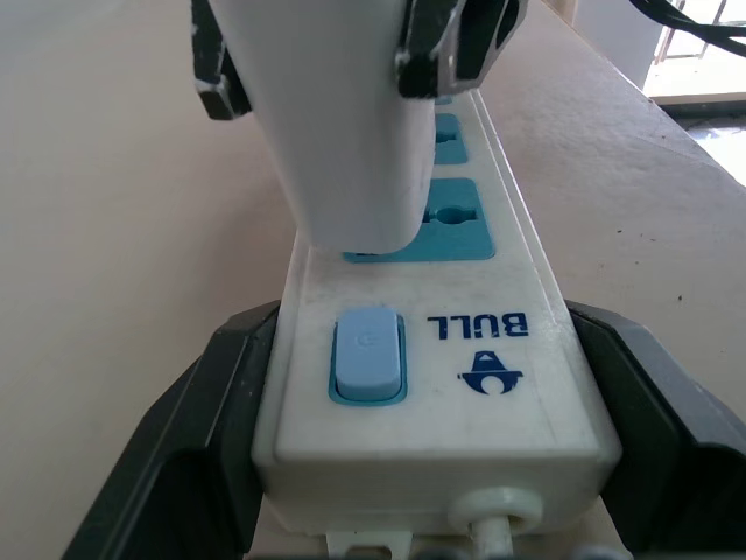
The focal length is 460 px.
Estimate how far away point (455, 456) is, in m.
0.068
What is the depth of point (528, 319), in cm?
8.4
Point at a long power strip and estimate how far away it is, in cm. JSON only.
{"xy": [495, 426], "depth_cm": 7.0}
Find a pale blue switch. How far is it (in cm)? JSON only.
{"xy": [366, 352], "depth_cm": 7.7}
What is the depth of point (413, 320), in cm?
8.6
